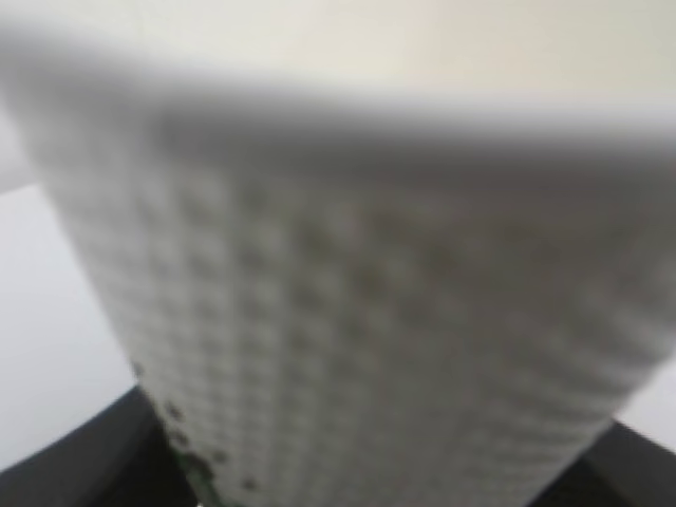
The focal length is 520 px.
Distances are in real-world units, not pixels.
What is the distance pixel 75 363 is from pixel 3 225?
11.0 centimetres

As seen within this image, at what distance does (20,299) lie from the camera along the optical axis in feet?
0.770

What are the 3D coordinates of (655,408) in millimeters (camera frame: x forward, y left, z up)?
(224, -135, -73)

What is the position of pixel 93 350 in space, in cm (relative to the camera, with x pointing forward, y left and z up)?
(21.7, 10.1, -4.7)

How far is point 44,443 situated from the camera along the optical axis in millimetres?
183

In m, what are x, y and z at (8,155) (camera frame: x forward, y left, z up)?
(0.302, 0.190, 0.046)

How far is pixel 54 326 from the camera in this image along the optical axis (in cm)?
22.5

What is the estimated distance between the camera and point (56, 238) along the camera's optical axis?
27.1cm

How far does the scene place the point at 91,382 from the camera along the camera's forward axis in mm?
205

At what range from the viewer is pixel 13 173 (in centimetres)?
30.9

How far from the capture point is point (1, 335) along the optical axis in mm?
218

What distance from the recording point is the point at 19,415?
0.190 m

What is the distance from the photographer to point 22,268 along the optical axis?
9.87 inches

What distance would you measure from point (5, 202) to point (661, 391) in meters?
0.343
